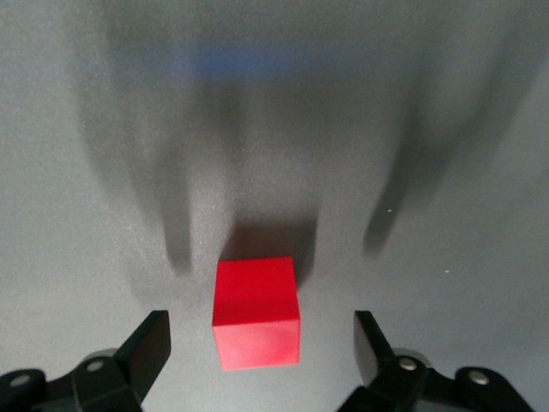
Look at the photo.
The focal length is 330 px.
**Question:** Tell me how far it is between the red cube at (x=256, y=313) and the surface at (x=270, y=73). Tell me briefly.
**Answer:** Estimated: 9.2 centimeters.

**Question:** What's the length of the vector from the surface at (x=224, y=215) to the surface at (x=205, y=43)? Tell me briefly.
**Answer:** Roughly 6.9 centimeters.

